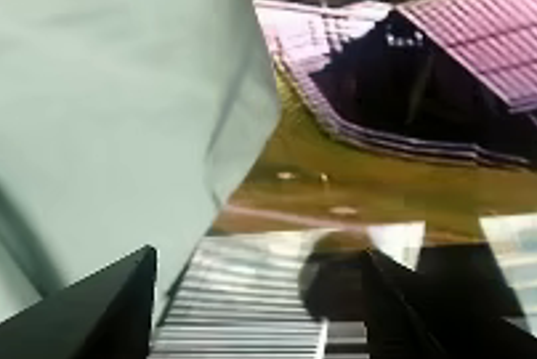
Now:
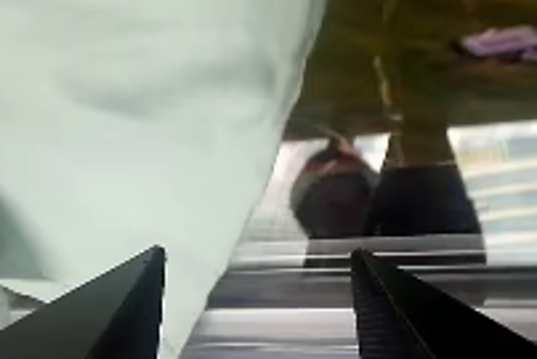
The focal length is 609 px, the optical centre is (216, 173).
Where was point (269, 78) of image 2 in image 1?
moved
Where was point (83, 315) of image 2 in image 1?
on the gripper
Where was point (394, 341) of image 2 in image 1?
on the gripper
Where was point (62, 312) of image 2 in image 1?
on the gripper
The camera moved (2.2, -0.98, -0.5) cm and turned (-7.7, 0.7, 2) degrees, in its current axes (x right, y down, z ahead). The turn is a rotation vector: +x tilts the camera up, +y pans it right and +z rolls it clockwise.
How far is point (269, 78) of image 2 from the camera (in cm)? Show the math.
Match in image 1: it moved, so can't triangulate
Depth: about 26.3 cm
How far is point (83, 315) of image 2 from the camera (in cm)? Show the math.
Match in image 1: it moves with the camera, so can't triangulate
Depth: about 12.1 cm
